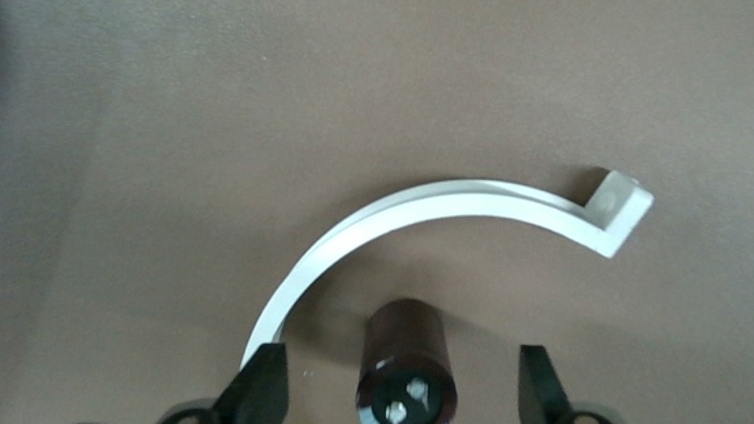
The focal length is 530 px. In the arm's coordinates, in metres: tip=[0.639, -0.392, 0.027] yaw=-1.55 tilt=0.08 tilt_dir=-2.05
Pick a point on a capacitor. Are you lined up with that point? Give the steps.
Capacitor: at (406, 376)
Going straight down, the gripper lands at: (401, 385)
Offset right in the picture ≈ 0.002 m
Offset up in the picture ≈ 0.011 m
Picture right, in the arm's axes = (cos(yaw), sin(yaw)) = (cos(-1.55), sin(-1.55)) = (0.021, -1.000)
Picture up, in the arm's axes = (-sin(yaw), cos(yaw)) = (1.000, 0.021)
Move = offset right · picture right + offset up · picture up = 0.002 · (0.021, -1.000) + 0.011 · (1.000, 0.021) = (0.011, -0.002) m
Target = tip + move = (0.639, -0.392) + (0.011, -0.002) = (0.650, -0.394) m
Length of the move = √(0.011² + (-0.002)²) = 0.011 m
Lined up (within 0.02 m)? 0.011 < 0.02, so yes
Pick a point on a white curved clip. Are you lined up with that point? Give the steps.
White curved clip: at (445, 201)
Going straight down, the gripper lands at: (401, 385)
Offset right in the picture ≈ 0.016 m
Offset up in the picture ≈ 0.057 m
Picture right, in the arm's axes = (cos(yaw), sin(yaw)) = (cos(-1.55), sin(-1.55)) = (0.021, -1.000)
Picture up, in the arm's axes = (-sin(yaw), cos(yaw)) = (1.000, 0.021)
Move = offset right · picture right + offset up · picture up = 0.016 · (0.021, -1.000) + 0.057 · (1.000, 0.021) = (0.057, -0.015) m
Target = tip + move = (0.639, -0.392) + (0.057, -0.015) = (0.696, -0.407) m
Length of the move = √(0.057² + (-0.015)²) = 0.059 m
Lined up (within 0.02 m)? 0.059 ≥ 0.02, so no
